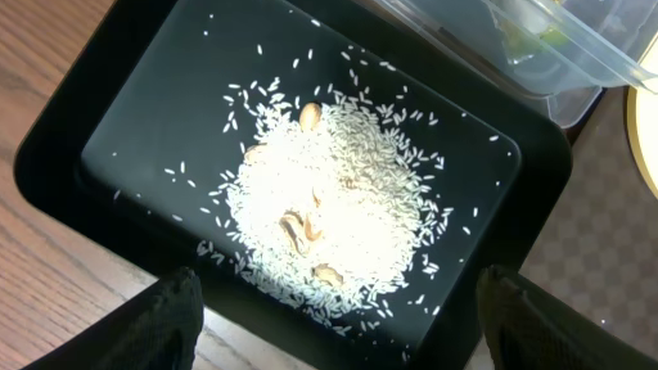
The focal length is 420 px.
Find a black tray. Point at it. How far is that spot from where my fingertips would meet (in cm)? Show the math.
Where the fingertips would meet: at (333, 288), depth ≈ 9.5 cm
Black tray: at (133, 118), depth ≈ 26.1 cm
Forward = object depth − fingertip depth = 26.1 − 9.5 = 16.6 cm
Right of the fingertips ≈ -12.7 cm
Down from the fingertips ≈ -4.8 cm
Straight-line distance = √(forward² + right² + down²) = √(16.6² + (-12.7)² + (-4.8)²) = 21.4 cm
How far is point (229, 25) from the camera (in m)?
0.267
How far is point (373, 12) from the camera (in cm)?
24.9
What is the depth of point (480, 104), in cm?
26.7
